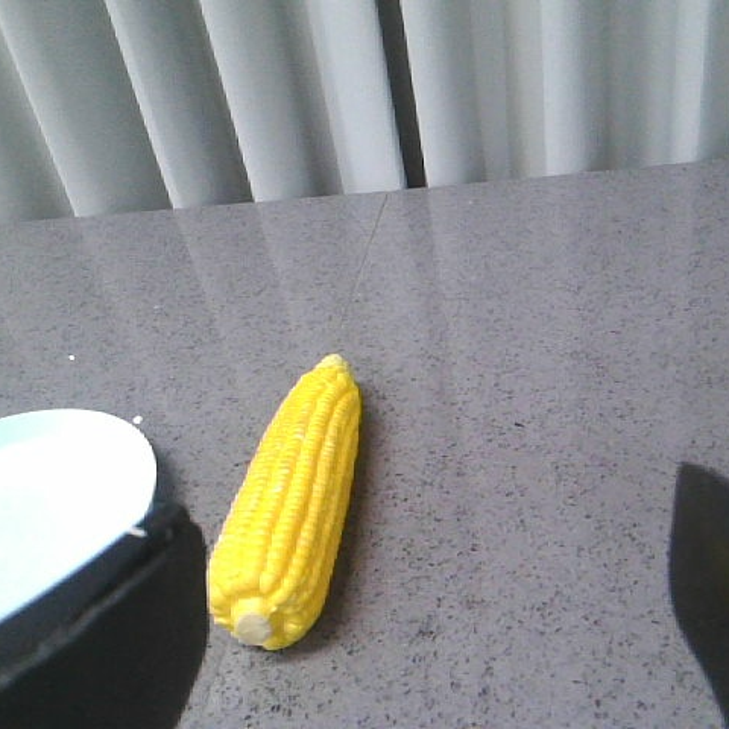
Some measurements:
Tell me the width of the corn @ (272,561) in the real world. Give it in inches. 1.8
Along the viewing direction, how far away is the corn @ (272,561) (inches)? 11.4
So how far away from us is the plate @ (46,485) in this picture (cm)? 41.1
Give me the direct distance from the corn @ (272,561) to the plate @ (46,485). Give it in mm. 192
